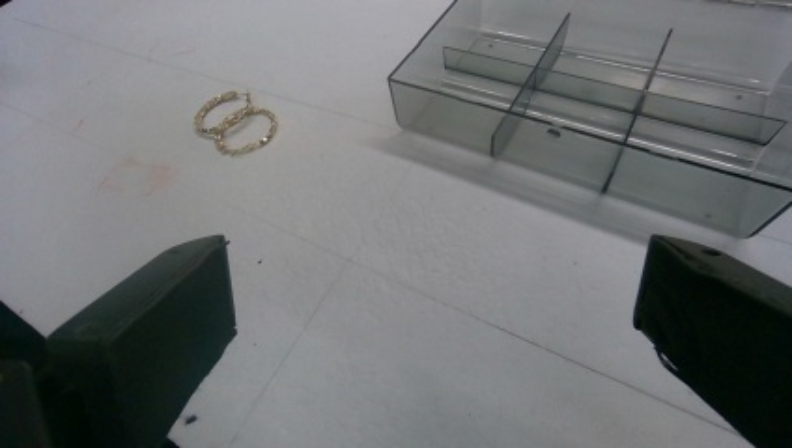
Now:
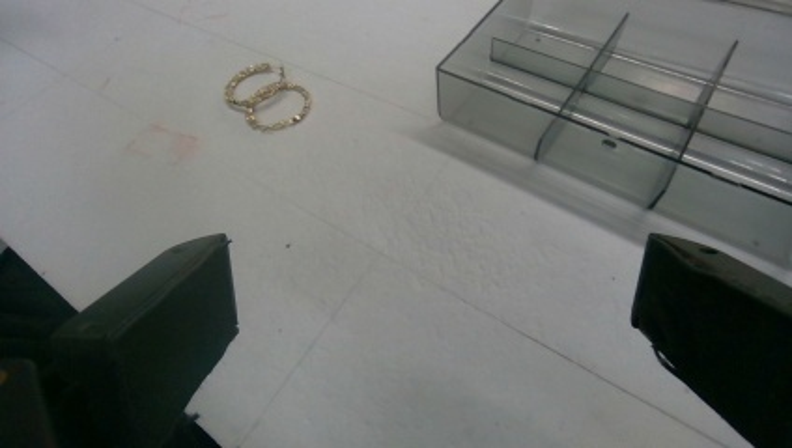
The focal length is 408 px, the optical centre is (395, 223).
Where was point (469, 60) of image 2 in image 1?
[422, 69]
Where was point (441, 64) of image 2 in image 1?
[392, 74]
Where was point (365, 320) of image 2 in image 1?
[337, 326]
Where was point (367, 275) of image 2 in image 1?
[337, 282]
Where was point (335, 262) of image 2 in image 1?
[306, 273]
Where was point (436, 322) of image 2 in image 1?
[406, 321]
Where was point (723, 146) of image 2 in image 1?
[670, 128]
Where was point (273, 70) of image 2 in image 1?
[239, 96]
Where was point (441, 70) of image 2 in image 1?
[393, 80]
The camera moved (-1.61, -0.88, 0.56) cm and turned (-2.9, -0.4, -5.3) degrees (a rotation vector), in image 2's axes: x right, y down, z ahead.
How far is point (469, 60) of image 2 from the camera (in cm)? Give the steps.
Same point in image 1: (422, 69)
Lens distortion: small
With the camera's turn undone = (422, 69) rotated by (2.9, 0.4, 5.3) degrees = (441, 48)
Parallax in x = 441 - 469 = -28 px
Pixels from centre = 441 - 395 = 46 px
Depth = (focal length * move right - pixels from centre * move ahead) / parallax = (408 * (-1.61) - 46 * 0.56) / (-28) = (-656.88 - 25.76) / (-28) = -682.64 / (-28) = 24.4 cm
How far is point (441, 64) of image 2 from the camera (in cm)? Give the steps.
Same point in image 1: (392, 74)
Lens distortion: small
With the camera's turn undone = (392, 74) rotated by (2.9, 0.4, 5.3) degrees = (410, 51)
Parallax in x = 410 - 441 = -31 px
Pixels from centre = 410 - 395 = 15 px
Depth = (focal length * move right - pixels from centre * move ahead) / parallax = (408 * (-1.61) - 15 * 0.56) / (-31) = (-656.88 - 8.4) / (-31) = -665.28 / (-31) = 21.5 cm
